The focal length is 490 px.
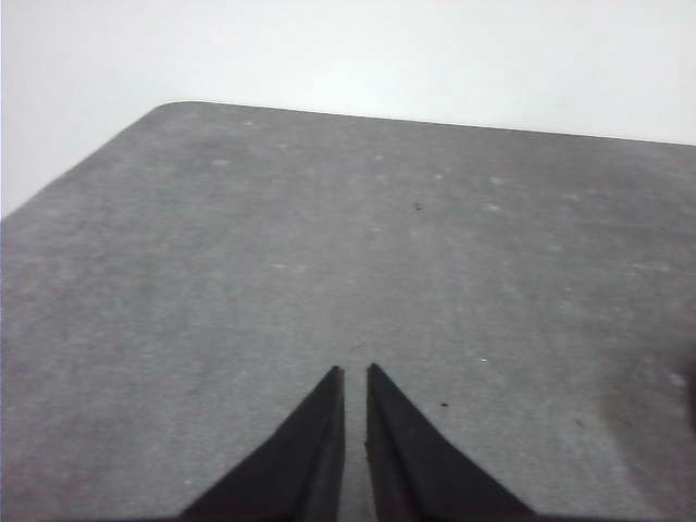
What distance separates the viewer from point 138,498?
21.8cm

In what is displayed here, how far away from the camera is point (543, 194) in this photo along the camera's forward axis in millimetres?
536

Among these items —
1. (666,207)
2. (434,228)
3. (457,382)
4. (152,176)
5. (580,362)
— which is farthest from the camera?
(666,207)

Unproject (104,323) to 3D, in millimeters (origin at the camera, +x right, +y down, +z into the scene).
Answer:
(-157, 39, 311)

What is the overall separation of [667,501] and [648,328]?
0.469 ft

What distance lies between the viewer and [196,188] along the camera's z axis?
48.2cm

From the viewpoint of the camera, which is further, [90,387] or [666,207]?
[666,207]

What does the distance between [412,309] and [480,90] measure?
463 mm

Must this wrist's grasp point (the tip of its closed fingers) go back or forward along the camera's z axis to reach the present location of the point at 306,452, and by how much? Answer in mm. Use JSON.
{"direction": "back", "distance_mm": 40}

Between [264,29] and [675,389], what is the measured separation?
611 mm

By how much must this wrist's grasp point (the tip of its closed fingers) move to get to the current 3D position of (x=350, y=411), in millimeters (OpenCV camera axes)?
(-4, 51, 143)

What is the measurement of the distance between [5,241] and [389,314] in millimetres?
298

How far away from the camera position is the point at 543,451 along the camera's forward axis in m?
0.26

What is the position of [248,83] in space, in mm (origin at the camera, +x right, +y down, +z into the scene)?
(-151, -251, 697)

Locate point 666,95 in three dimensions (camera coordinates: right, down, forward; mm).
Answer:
(431, -232, 690)

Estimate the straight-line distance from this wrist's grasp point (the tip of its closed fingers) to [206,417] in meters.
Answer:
0.16

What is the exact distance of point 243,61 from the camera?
0.68 metres

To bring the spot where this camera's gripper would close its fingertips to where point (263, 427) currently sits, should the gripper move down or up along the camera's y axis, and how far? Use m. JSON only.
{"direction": "down", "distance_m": 0.056}

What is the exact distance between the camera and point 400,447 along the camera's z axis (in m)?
0.08

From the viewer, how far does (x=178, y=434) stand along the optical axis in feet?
0.81

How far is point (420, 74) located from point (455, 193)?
248 millimetres

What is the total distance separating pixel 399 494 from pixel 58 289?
329mm

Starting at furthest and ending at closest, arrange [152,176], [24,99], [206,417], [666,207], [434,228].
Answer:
[24,99] → [666,207] → [152,176] → [434,228] → [206,417]

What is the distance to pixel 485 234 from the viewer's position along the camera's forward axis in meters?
0.45

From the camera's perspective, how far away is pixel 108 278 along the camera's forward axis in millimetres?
349

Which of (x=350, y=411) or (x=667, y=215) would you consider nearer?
(x=350, y=411)

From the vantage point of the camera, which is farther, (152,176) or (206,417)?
(152,176)
